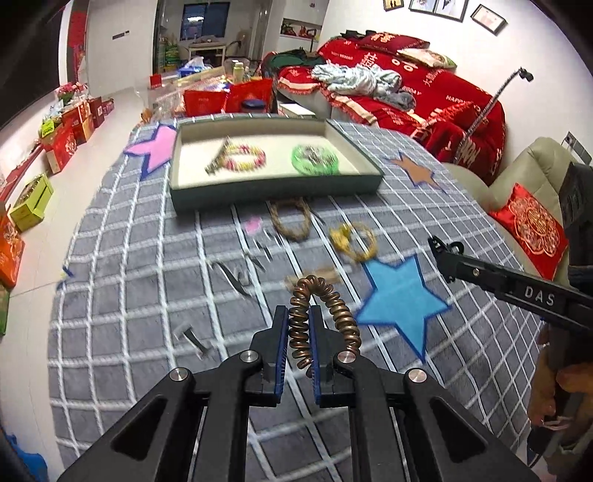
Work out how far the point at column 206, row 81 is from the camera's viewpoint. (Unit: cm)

76.9 cm

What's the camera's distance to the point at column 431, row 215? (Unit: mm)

329 mm

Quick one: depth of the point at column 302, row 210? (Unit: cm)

26.7 cm

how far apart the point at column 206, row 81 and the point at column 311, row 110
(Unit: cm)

113.7 cm

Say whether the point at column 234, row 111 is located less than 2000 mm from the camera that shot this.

yes

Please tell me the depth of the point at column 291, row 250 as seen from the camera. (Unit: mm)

229 mm

